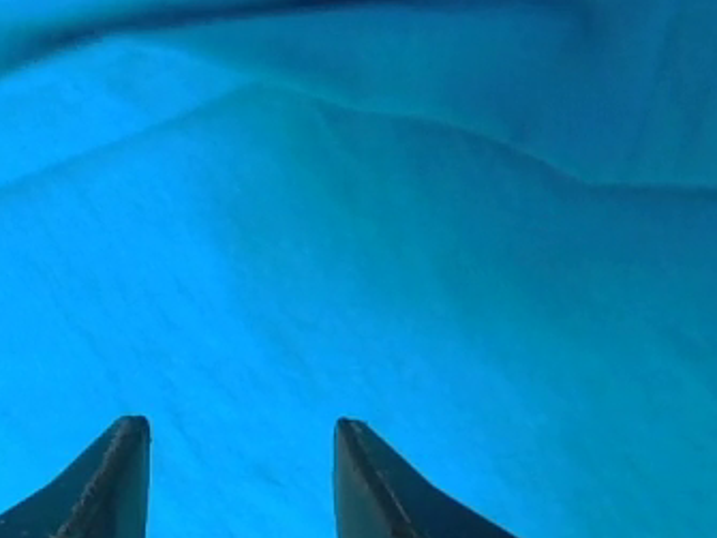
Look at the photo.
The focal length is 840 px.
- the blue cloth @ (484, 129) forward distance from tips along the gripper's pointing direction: 4.1 centimetres
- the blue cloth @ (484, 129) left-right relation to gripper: right
